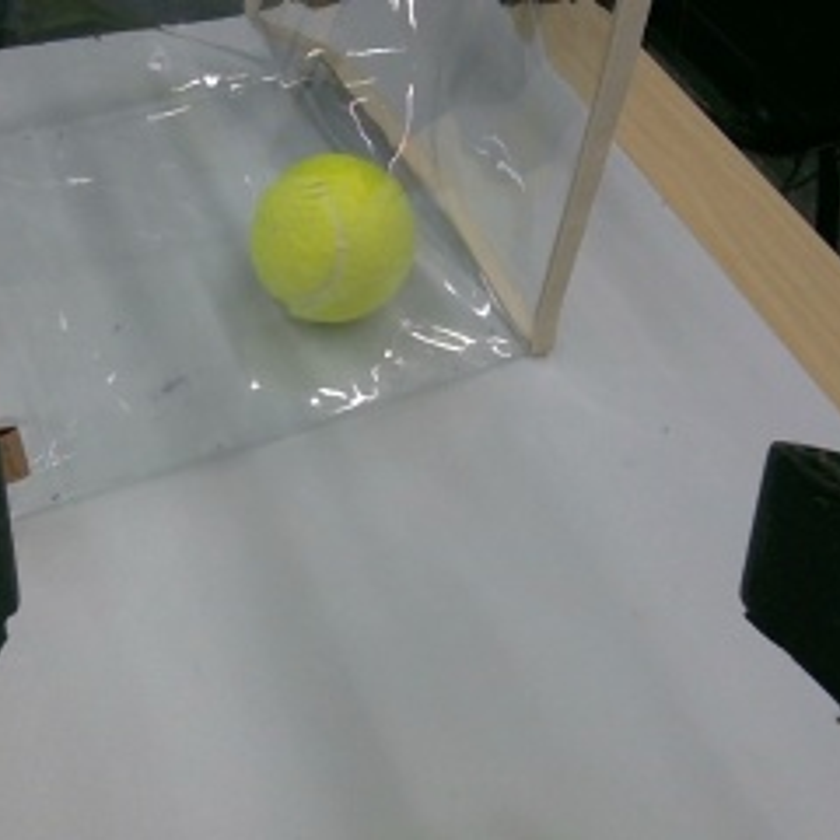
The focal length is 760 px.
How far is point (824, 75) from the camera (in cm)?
130.8
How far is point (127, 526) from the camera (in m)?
0.277
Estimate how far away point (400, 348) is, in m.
0.329
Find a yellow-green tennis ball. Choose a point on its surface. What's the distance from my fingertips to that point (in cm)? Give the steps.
Where the fingertips would meet: at (374, 463), depth ~ 11.2 cm
Yellow-green tennis ball: at (334, 236), depth ~ 28.3 cm
Ahead = object depth - fingertip depth = 28.3 - 11.2 = 17.1 cm
Right of the fingertips ~ -0.1 cm
Down from the fingertips ~ -7.4 cm
Distance = sqrt(ahead**2 + right**2 + down**2) = sqrt(17.1**2 + (-0.1)**2 + (-7.4)**2) = 18.6 cm
